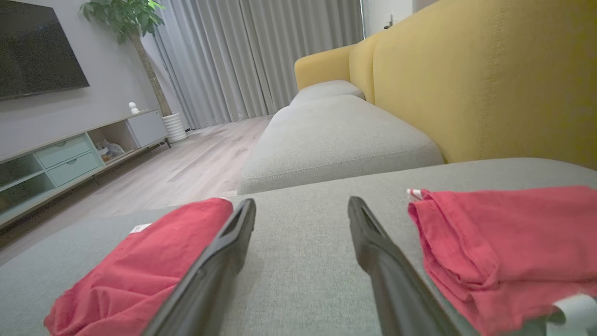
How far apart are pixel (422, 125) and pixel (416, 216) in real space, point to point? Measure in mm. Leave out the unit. 625
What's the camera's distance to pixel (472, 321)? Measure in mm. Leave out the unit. 145
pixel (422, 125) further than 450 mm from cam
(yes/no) yes
